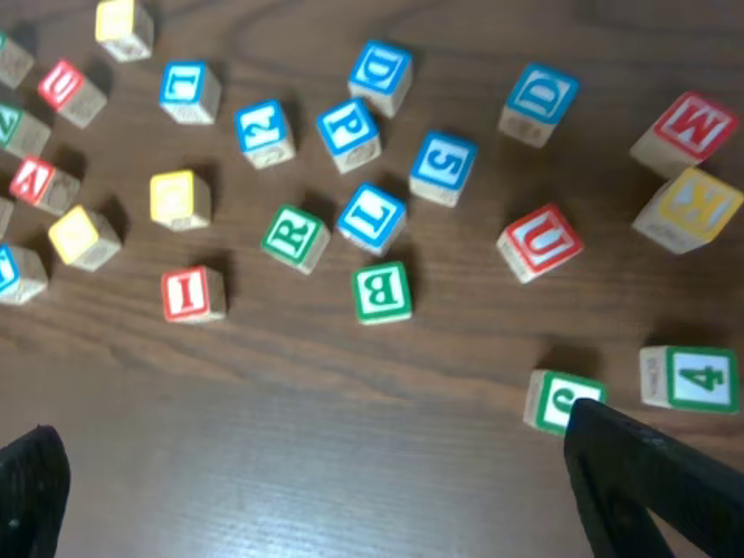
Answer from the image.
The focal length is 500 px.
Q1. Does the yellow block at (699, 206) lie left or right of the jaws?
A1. Right

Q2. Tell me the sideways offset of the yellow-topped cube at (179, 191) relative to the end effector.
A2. Left: 3.2 inches

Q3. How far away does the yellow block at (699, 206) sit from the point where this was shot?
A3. 10.0 inches

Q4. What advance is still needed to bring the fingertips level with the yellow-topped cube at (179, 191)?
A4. 9.7 inches

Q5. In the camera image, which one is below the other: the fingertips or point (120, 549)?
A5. Point (120, 549)

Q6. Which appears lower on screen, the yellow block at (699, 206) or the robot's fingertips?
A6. The robot's fingertips

